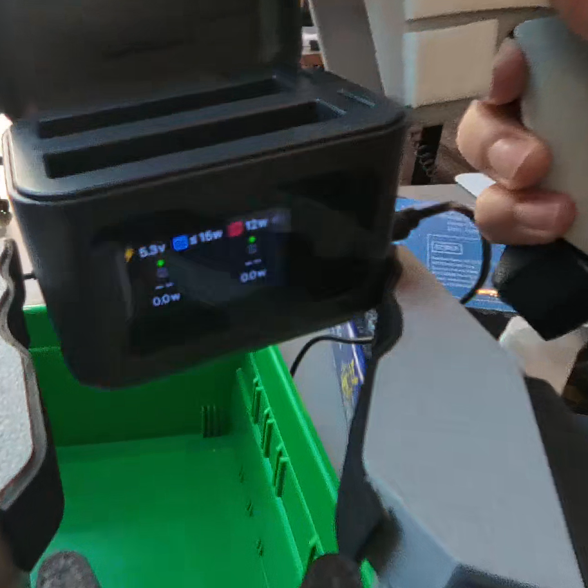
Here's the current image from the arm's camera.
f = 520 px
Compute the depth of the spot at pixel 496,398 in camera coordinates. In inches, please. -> Around 3.5 inches.
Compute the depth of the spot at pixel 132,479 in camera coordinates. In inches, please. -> Around 11.9 inches.
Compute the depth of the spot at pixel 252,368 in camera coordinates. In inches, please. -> Around 11.4 inches.
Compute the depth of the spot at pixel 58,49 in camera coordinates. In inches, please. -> Around 4.2 inches.
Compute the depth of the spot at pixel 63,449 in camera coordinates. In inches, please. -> Around 12.2 inches.
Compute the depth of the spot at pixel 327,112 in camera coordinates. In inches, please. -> Around 4.2 inches.
